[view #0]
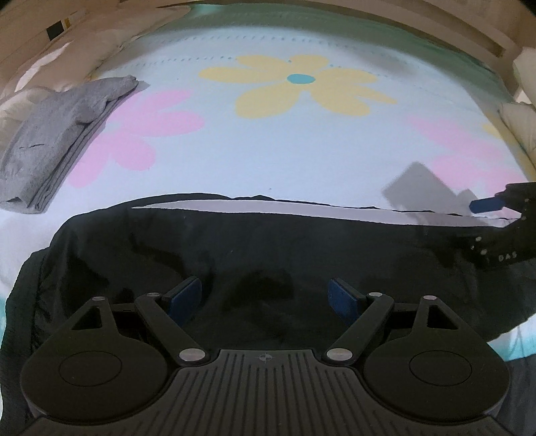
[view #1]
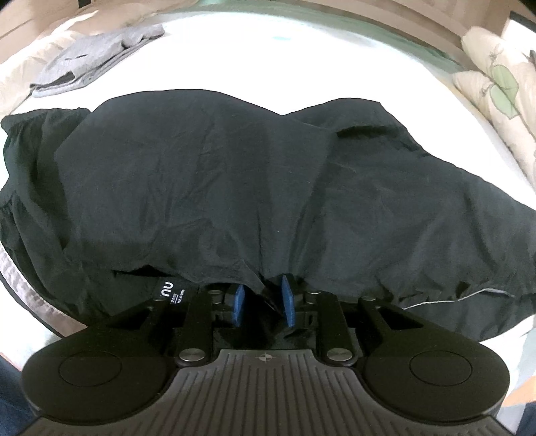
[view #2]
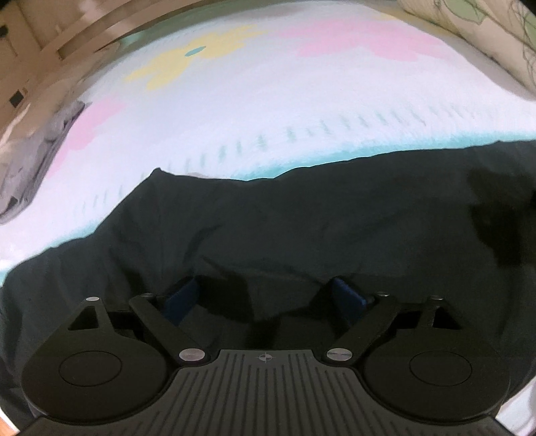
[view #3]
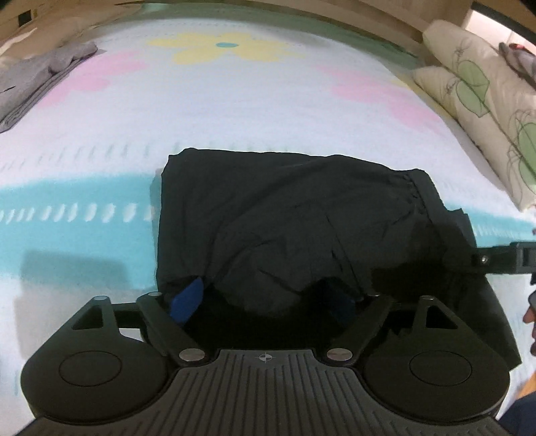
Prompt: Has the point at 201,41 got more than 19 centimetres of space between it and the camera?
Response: yep

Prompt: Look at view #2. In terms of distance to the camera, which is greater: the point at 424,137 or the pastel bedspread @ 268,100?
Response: the pastel bedspread @ 268,100

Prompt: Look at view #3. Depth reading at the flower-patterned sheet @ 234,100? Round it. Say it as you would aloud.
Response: thirty-one centimetres

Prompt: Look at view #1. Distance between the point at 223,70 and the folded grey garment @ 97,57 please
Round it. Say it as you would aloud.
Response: twenty-eight centimetres

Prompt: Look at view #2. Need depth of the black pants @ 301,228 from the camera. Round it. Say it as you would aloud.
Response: fifteen centimetres

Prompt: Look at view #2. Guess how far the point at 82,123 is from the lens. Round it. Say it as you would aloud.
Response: forty-one centimetres

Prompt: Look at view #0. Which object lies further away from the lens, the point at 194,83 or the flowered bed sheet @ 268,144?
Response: the point at 194,83

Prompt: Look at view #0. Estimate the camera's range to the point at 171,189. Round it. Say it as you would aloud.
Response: twenty-eight centimetres

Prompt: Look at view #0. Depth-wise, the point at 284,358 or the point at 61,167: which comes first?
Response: the point at 284,358

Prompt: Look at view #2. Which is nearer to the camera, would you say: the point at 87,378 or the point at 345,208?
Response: the point at 87,378

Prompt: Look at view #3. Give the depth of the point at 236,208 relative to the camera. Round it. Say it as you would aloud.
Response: sixteen centimetres

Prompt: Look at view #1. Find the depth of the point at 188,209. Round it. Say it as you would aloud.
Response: fifteen centimetres

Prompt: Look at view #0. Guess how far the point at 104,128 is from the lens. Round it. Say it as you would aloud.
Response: thirty-four centimetres

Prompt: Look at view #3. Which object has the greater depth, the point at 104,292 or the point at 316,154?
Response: the point at 316,154

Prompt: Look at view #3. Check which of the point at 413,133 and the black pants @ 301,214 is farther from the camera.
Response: the point at 413,133

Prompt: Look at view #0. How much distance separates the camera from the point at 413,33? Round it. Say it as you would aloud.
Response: seventy-two centimetres

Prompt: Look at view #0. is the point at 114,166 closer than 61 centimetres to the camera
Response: yep

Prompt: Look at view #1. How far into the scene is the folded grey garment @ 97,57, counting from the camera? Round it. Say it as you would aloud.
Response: thirty-two centimetres

